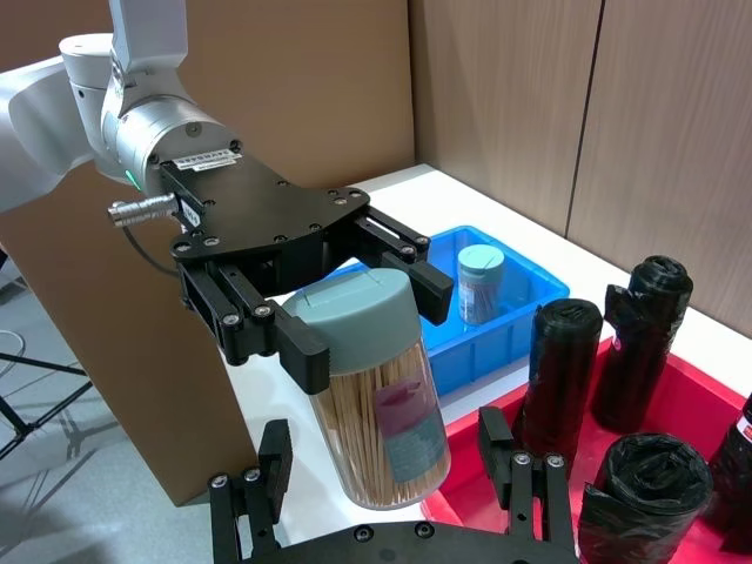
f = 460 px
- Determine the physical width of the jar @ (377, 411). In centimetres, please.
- About 4.5 centimetres.
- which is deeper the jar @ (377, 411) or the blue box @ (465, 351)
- The blue box.
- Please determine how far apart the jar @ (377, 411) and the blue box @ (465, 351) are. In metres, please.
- About 0.290 metres.
